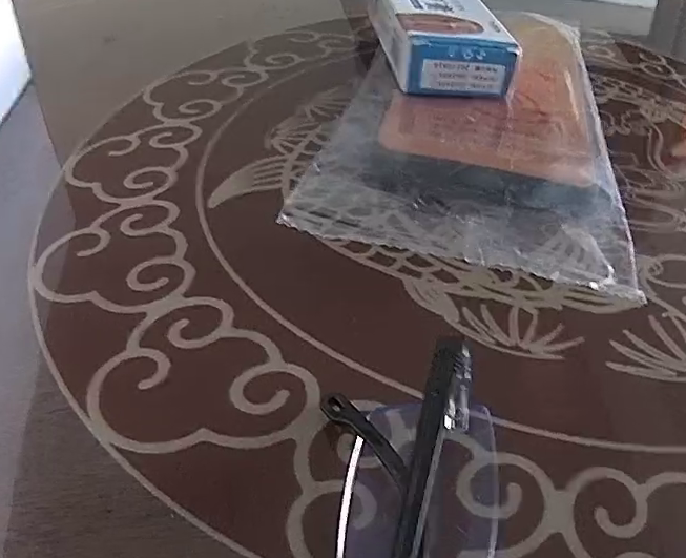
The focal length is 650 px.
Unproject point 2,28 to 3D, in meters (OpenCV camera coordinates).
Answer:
(-0.156, -0.130, 0.263)

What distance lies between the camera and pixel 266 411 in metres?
0.142

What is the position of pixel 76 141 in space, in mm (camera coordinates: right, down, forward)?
(-105, -61, 242)

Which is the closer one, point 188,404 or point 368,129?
point 188,404

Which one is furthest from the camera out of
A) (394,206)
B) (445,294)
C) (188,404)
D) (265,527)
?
(394,206)

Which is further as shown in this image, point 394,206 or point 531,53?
point 531,53

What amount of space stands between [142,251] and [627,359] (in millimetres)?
138

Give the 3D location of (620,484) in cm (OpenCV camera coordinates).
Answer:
(6.2, 4.2, 12.8)

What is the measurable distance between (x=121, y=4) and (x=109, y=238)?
27.1 cm

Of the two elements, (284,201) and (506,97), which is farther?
(506,97)

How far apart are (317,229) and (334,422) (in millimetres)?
69

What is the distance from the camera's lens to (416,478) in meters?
0.115

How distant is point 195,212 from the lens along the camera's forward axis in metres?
0.199

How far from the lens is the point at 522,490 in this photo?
0.417 feet

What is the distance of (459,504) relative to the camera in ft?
0.409

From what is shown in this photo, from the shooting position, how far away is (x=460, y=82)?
22.5 centimetres

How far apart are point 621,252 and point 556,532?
0.301 ft

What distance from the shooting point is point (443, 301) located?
0.554ft

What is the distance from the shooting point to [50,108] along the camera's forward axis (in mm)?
270

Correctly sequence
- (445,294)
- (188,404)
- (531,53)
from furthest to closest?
(531,53)
(445,294)
(188,404)

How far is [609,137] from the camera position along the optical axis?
0.243 m

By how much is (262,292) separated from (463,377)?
0.059m

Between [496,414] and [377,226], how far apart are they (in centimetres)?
6.8
